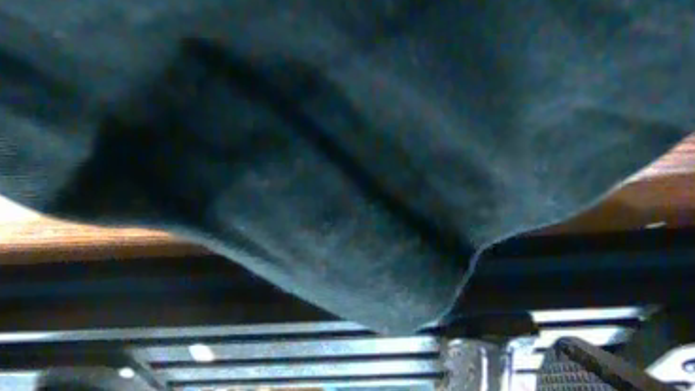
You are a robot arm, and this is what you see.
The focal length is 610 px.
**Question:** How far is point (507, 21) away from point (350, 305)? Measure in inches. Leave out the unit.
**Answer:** 2

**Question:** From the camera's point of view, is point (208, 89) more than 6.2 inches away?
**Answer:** nope

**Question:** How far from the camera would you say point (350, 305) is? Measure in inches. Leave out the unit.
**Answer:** 4

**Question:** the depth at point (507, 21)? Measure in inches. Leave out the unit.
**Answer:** 3

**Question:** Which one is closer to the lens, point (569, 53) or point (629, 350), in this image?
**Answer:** point (569, 53)

